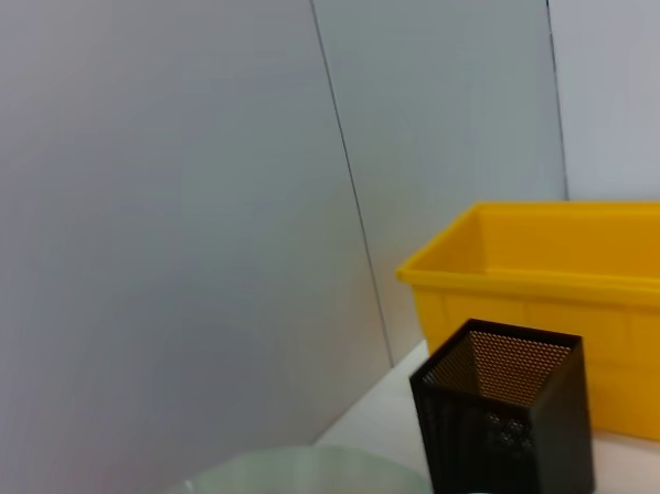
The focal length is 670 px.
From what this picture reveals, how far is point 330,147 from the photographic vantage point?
0.510 m

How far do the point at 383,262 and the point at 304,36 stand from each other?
7.79 inches

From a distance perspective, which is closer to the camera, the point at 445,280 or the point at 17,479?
the point at 17,479

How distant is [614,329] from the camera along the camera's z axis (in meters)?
0.415

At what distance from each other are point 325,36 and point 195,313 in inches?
8.89

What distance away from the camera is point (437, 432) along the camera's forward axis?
0.377 meters

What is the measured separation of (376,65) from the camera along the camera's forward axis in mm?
547

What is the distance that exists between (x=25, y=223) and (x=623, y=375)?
14.18 inches

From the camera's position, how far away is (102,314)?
0.372 m

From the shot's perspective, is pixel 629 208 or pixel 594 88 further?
pixel 594 88

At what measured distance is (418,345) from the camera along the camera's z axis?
620 millimetres

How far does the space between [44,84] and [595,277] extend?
420mm

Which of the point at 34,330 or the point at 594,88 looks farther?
the point at 594,88

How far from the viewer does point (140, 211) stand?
1.270ft

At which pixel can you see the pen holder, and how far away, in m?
(510, 429), 0.343 m

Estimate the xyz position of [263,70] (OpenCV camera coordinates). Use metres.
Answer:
(-0.045, -0.119, 0.453)

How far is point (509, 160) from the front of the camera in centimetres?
73.8

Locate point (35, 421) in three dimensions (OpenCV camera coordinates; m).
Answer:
(-0.152, 0.091, 0.348)
